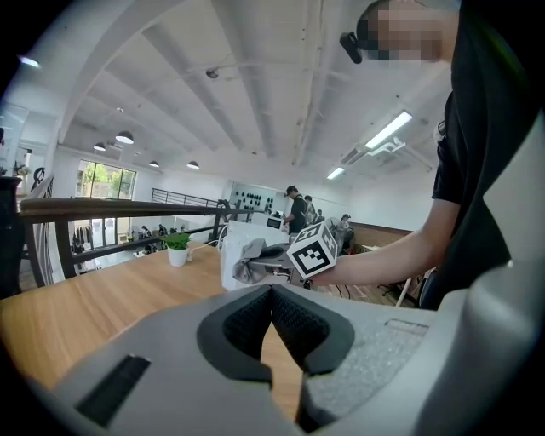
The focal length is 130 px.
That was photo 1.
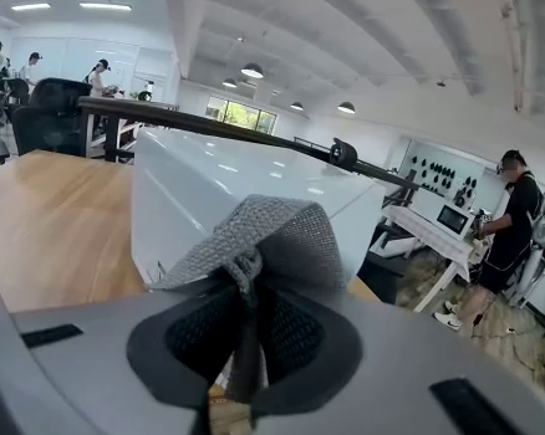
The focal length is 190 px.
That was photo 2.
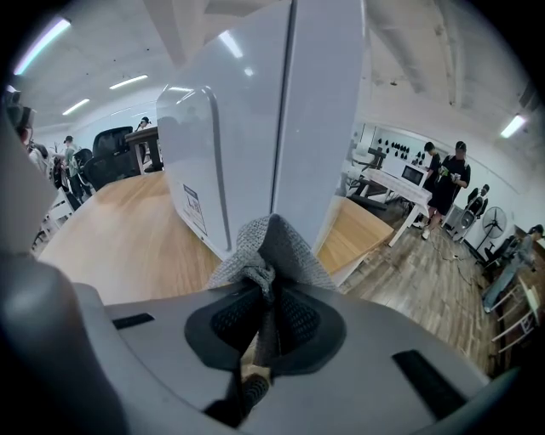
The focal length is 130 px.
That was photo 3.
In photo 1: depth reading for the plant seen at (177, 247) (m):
0.54
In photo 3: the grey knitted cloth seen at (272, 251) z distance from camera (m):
0.09
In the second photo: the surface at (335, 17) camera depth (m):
2.35
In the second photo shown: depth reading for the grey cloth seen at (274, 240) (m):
0.10
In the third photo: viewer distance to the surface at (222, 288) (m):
0.08
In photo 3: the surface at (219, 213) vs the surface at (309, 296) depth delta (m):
0.06
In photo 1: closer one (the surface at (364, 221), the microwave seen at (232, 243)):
microwave seen at (232, 243)
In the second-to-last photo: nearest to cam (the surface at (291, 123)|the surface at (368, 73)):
surface at (368, 73)
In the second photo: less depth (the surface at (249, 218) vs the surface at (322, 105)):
surface at (249, 218)
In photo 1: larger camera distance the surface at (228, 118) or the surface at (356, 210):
surface at (356, 210)
